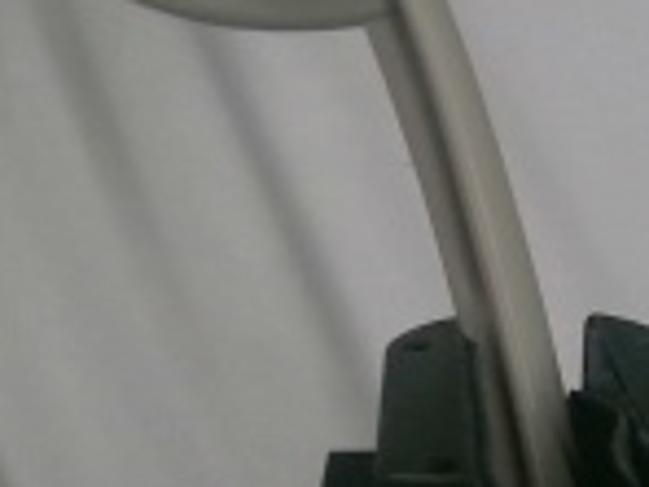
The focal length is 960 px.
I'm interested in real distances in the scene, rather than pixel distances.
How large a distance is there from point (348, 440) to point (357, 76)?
0.11 m

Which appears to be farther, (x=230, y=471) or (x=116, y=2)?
(x=116, y=2)

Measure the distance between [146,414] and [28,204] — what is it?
5.2cm

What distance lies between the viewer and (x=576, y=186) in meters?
0.28

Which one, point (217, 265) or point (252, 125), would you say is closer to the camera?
point (217, 265)

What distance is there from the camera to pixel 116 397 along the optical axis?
7.75 inches

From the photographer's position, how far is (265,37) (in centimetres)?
26.5

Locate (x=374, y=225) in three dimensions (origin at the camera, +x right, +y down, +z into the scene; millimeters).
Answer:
(14, -4, 246)

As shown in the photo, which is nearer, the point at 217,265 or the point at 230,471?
the point at 230,471

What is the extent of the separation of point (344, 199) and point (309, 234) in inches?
0.63

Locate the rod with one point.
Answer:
(502,335)

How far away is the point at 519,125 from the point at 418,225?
0.06 meters

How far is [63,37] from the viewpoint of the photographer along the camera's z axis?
0.24m

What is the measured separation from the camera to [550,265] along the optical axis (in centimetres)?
26.3

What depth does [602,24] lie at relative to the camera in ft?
1.09

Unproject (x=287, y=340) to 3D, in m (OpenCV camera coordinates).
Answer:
(-0.008, 0.022, 0.219)

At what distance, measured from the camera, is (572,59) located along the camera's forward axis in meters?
0.32

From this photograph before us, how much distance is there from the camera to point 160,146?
0.23m
